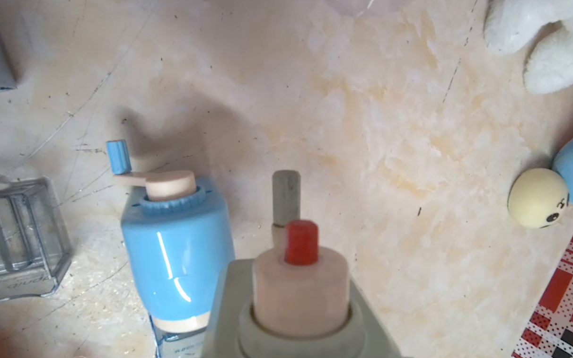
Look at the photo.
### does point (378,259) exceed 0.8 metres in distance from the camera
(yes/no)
No

